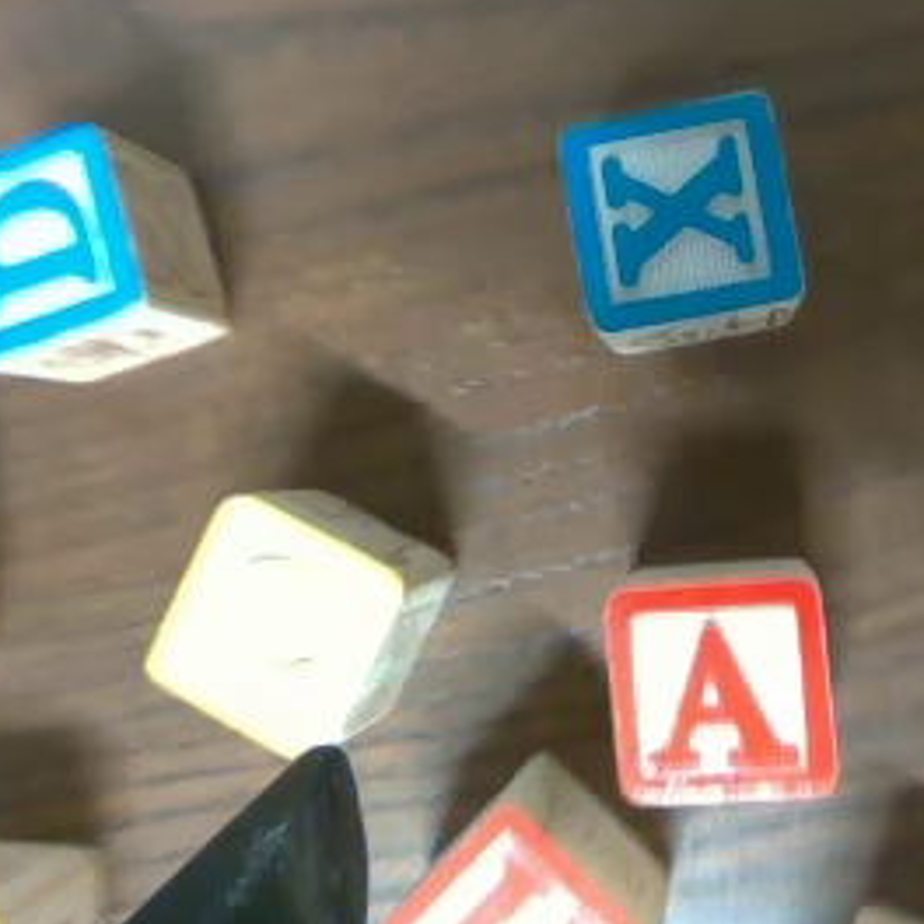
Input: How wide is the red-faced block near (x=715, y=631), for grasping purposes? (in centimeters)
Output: 2.9 centimeters
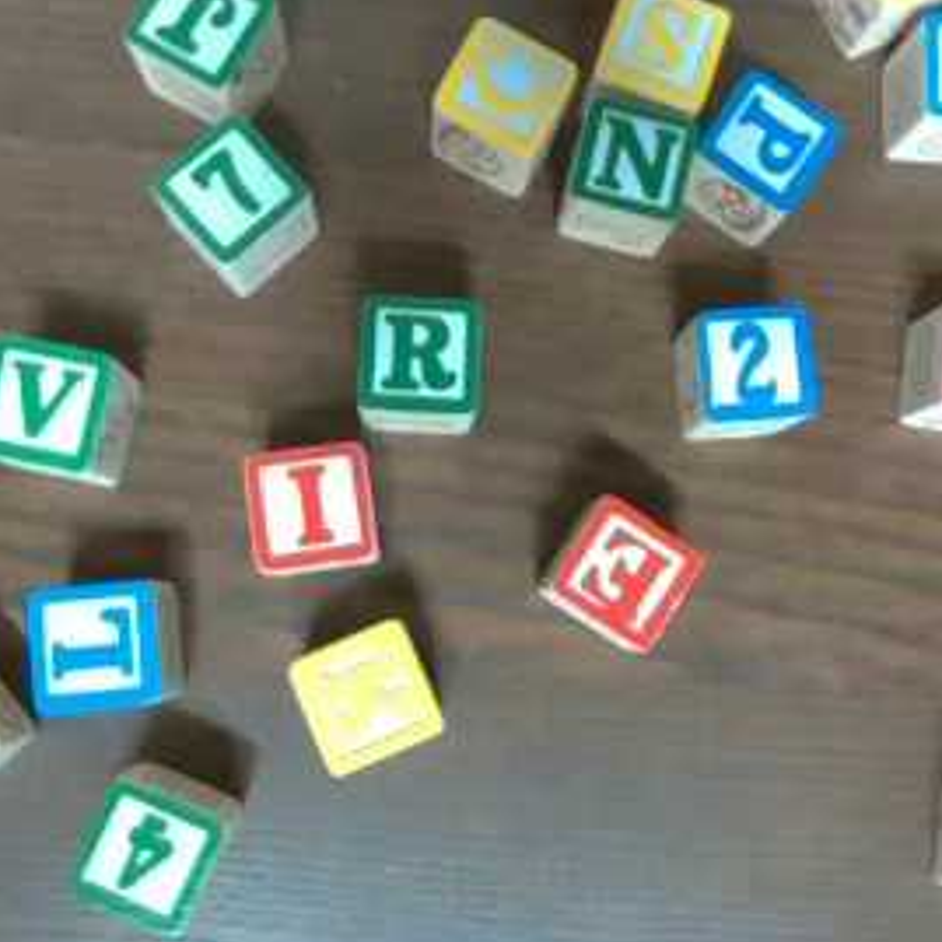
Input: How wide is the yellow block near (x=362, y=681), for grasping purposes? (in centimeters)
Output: 3.1 centimeters
